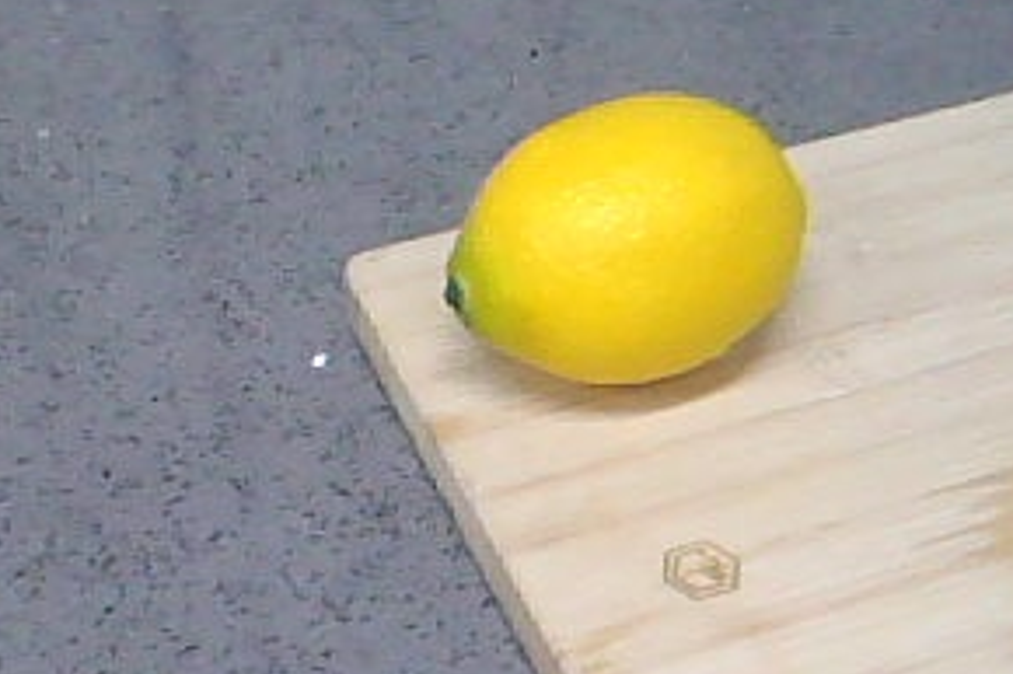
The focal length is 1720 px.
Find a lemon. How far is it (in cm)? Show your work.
Pixel: (633, 235)
Edge pixels: (483, 186), (787, 288)
Span in pixels = √((787 − 483)² + (288 − 186)²) = 321 px
True span ≈ 7.5 cm
Distance = focal length × true span ÷ span in pixels = 1720 × 7.5 ÷ 321 = 40.2 cm
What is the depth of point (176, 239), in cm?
50.4
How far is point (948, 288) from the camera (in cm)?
44.8
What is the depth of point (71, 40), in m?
0.584
